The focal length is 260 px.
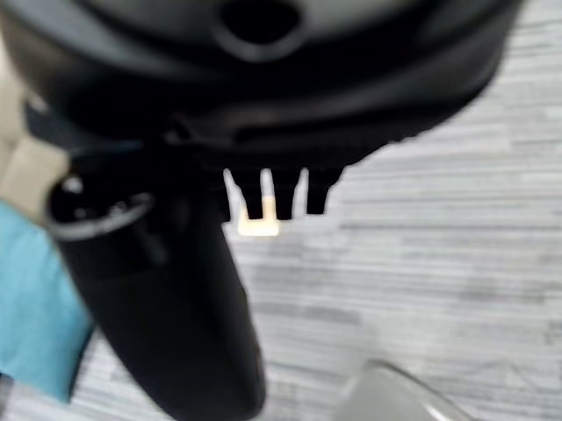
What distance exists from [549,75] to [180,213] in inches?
37.94

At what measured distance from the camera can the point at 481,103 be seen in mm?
667

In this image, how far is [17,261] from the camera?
0.664m

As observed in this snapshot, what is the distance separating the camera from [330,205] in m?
0.699

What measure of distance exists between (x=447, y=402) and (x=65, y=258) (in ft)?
2.133

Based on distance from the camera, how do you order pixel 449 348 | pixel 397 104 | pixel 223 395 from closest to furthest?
pixel 397 104
pixel 223 395
pixel 449 348

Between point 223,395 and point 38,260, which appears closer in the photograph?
point 223,395

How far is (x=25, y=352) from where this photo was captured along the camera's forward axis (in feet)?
2.069

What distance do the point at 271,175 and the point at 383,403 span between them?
1.874 feet

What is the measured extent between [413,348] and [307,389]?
235 millimetres

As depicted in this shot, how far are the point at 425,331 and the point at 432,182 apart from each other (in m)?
0.341

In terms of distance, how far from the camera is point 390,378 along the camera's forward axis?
525 mm

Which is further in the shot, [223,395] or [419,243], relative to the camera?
[419,243]

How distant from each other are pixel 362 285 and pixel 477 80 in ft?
1.956

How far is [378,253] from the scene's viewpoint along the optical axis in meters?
0.623

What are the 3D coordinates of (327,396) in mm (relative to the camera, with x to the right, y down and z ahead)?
(98, 367, 546)

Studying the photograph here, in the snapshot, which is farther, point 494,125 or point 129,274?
point 494,125

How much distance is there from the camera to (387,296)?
1.921 ft

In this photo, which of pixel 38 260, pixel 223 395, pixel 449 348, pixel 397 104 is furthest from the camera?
pixel 38 260

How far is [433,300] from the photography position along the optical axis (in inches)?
21.98

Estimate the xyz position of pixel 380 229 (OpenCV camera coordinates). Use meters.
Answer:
(0.245, 0.025, 0.640)

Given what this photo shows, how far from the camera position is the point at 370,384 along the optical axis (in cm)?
53.0

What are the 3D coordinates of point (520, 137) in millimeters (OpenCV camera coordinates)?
(563, -191, 614)
